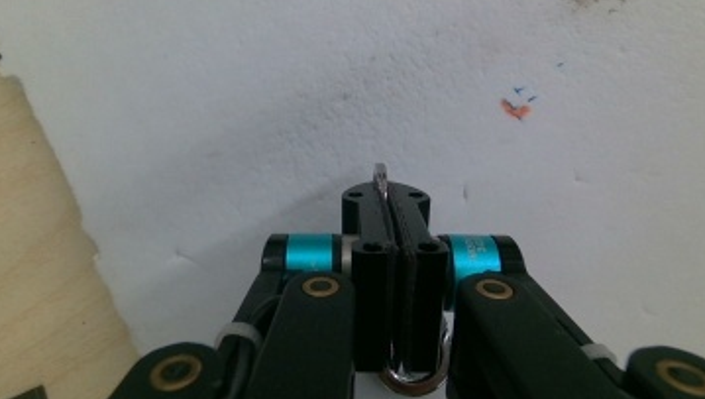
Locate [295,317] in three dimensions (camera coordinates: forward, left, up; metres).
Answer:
(0.066, 0.009, -0.018)

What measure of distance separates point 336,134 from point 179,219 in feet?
0.180

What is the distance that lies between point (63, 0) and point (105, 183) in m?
0.064

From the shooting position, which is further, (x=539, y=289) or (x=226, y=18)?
(x=226, y=18)

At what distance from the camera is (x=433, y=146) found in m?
0.134

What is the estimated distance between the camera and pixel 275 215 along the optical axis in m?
0.130

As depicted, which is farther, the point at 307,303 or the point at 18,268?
the point at 18,268

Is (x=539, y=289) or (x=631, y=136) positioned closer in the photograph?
(x=539, y=289)

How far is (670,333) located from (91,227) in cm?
17.7

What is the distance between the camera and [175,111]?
5.27 inches

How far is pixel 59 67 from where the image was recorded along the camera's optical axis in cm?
13.5

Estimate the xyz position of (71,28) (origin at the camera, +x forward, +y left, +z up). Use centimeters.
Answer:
(13.7, 9.3, 5.6)

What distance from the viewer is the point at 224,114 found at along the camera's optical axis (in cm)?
13.4

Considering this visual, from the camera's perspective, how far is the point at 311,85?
0.136m

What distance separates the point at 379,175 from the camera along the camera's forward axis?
12.7cm

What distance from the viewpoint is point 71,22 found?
137 millimetres

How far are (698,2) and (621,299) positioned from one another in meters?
0.101

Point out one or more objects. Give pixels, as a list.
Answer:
- small metal ring (413, 376)
